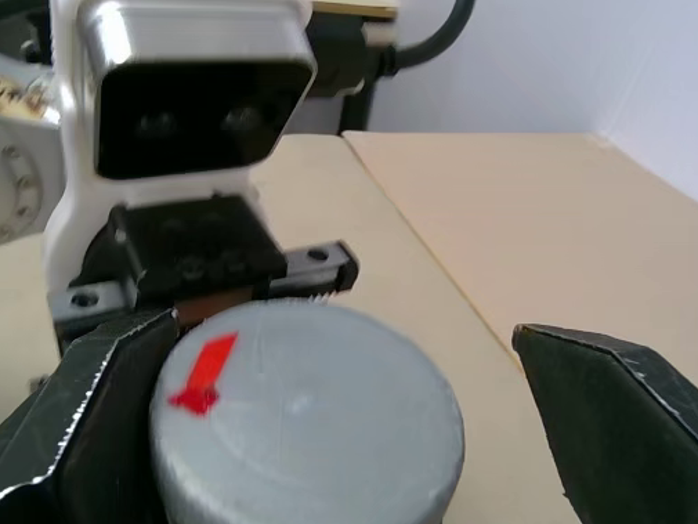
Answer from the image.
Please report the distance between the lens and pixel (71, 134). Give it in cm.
Approximately 11.3 cm.
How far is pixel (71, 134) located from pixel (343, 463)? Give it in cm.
Approximately 9.0 cm.
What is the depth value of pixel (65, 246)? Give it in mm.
Approximately 133 mm.
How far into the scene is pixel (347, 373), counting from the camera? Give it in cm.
Approximately 8.5 cm.
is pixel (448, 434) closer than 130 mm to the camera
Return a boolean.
True
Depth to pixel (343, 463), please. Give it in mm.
Approximately 72 mm.
